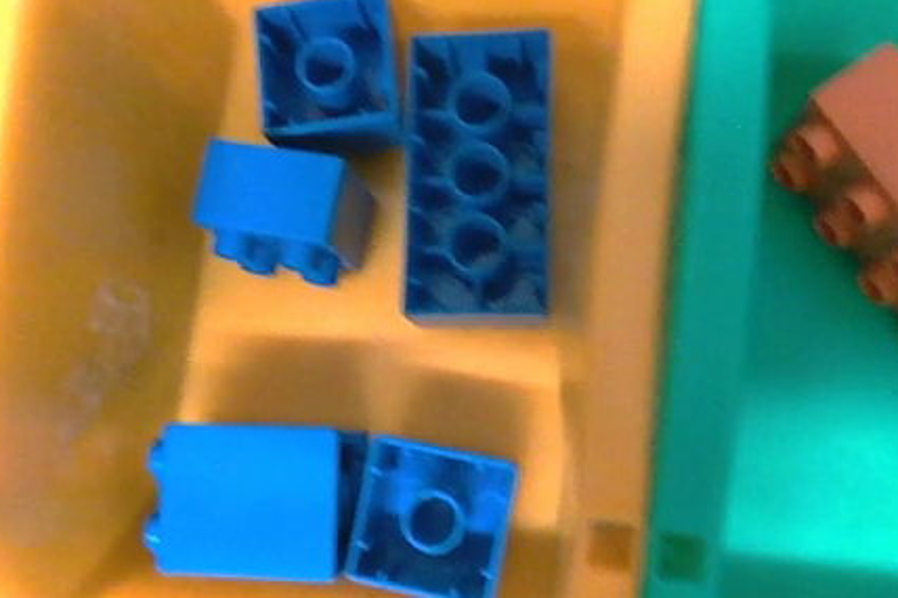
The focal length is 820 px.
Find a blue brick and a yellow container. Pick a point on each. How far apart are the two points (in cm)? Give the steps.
Blue brick: at (477, 133), depth ≈ 17.9 cm
Yellow container: at (87, 322), depth ≈ 16.5 cm
Offset in the image plane ≈ 9.0 cm
Depth offset = 17.9 - 16.5 = 1.4 cm
Total distance = √(offset in the image plane² + depth offset²) = √(9.0² + 1.4²) = 9.1 cm
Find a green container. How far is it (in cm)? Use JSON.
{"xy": [880, 506], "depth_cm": 18.3}
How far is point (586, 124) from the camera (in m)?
0.196
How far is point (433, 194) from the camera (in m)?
0.184
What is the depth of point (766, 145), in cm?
19.0
